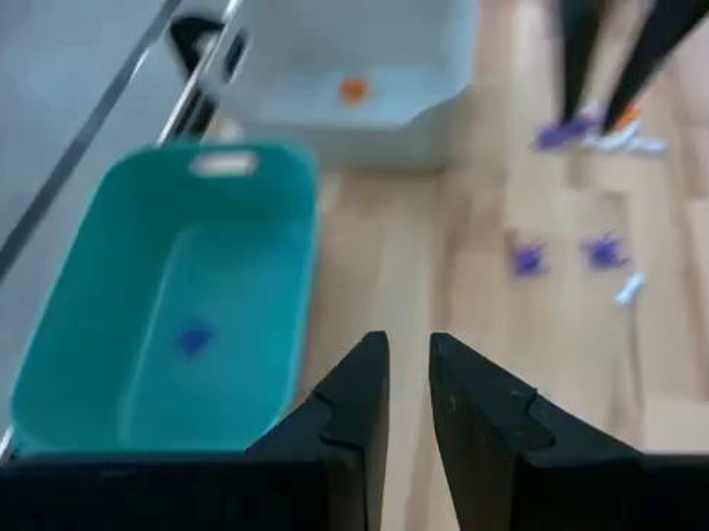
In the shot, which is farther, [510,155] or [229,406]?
[510,155]

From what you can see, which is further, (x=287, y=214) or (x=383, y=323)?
(x=287, y=214)

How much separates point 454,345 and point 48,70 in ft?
7.875

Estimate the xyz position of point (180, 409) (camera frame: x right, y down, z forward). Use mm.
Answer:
(-112, 93, 311)

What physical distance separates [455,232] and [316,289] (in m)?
0.112

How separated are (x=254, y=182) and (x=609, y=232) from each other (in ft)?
0.848

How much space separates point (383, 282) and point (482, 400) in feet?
0.893

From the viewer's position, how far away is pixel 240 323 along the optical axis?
338 mm

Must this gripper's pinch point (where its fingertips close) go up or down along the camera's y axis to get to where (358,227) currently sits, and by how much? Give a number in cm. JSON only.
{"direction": "up", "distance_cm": 4.9}

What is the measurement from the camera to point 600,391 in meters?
0.288

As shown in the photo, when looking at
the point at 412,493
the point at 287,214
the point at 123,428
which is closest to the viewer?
the point at 412,493

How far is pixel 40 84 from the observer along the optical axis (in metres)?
1.927

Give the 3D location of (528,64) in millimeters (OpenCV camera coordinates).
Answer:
(161, -187, 439)

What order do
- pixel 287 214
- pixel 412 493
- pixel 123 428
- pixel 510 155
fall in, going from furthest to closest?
pixel 510 155 > pixel 287 214 > pixel 123 428 > pixel 412 493

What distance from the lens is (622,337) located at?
30.3cm

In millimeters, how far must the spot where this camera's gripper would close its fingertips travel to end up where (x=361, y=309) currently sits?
227

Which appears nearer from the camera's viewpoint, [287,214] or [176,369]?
[176,369]

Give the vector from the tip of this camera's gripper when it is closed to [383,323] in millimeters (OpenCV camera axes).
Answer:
(7, 20, 219)

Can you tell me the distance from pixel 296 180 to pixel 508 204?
163 millimetres

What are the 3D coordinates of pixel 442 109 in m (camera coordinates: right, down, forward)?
(0.060, -0.107, 0.327)

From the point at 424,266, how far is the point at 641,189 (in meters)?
0.178

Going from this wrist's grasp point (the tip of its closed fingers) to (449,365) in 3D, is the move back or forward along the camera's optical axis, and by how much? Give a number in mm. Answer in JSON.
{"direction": "back", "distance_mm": 23}

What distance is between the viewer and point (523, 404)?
0.070 meters

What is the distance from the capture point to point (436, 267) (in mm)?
345

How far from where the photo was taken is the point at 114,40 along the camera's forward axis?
2.016 metres

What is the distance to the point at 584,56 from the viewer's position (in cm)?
21.7

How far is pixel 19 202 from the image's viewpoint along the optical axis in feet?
5.346
